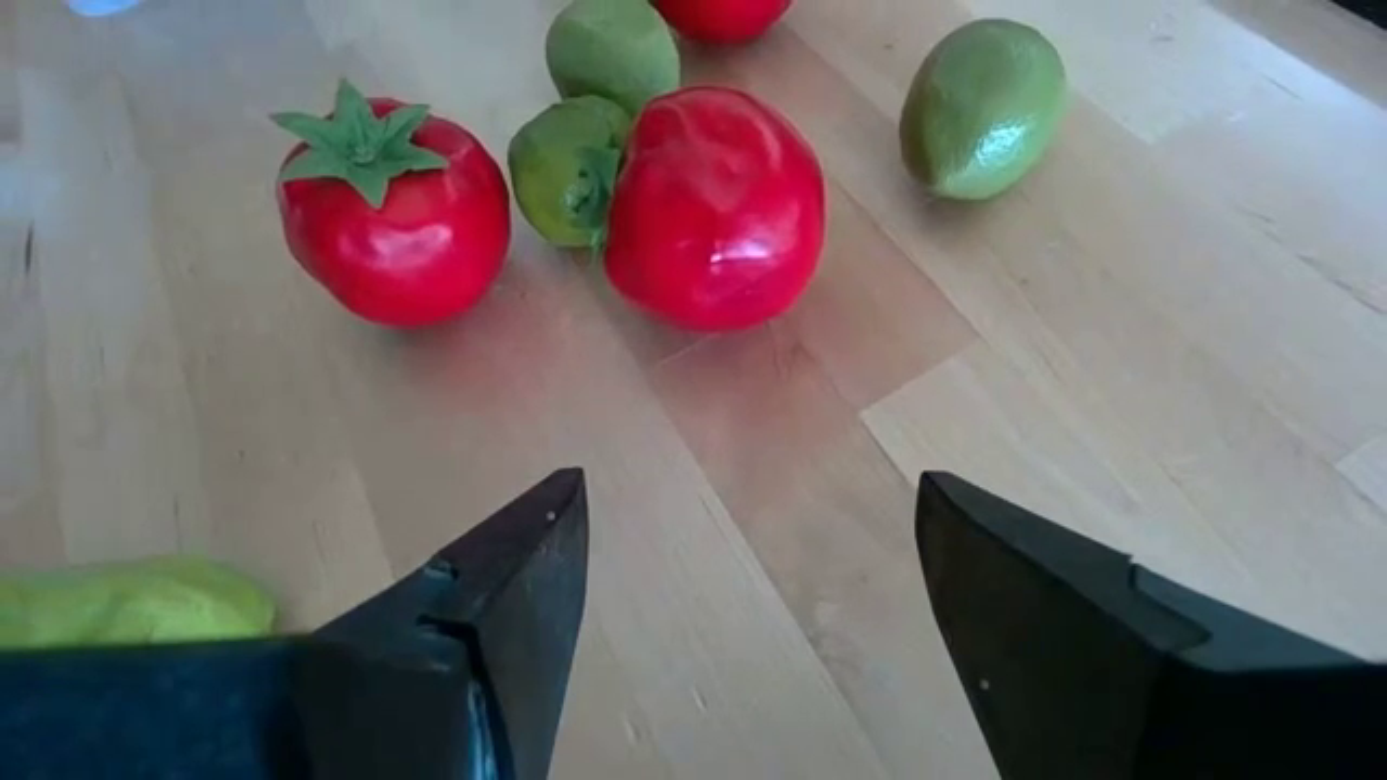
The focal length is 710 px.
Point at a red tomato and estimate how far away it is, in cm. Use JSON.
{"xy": [716, 219], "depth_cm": 18.4}
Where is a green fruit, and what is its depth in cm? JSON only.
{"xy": [984, 105], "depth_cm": 21.2}
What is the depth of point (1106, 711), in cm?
6.8
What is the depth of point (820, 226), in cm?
19.9
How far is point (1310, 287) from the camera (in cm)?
20.9
